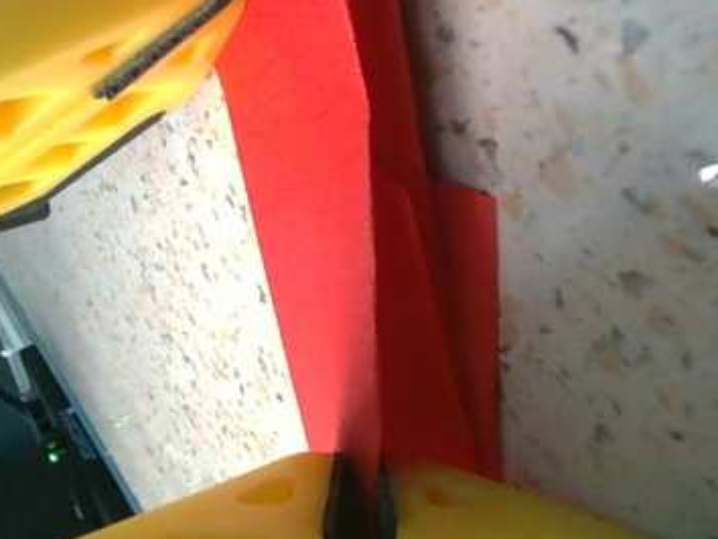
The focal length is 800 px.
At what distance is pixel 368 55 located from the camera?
67 mm

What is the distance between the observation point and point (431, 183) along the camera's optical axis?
7.5 cm

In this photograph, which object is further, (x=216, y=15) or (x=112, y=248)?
(x=112, y=248)

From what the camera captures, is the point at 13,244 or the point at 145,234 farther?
the point at 13,244

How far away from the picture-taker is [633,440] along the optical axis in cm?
6.8

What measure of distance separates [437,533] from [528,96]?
3.8 centimetres

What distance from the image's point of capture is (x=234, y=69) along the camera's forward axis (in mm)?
91

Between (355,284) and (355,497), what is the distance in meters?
0.024

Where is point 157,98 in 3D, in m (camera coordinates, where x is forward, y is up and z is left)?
(0.103, 0.023, 0.027)

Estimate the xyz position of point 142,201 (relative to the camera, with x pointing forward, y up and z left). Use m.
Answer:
(0.167, 0.015, 0.046)

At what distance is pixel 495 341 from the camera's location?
0.255 feet

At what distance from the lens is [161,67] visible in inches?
3.55

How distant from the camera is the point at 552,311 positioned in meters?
0.070

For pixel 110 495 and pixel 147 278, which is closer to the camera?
pixel 147 278

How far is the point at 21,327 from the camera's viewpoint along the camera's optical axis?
0.529 meters

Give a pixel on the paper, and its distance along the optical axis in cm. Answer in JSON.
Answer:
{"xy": [325, 108], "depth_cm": 7.7}

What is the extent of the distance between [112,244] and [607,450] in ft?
0.530

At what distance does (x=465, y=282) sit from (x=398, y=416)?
0.016 m
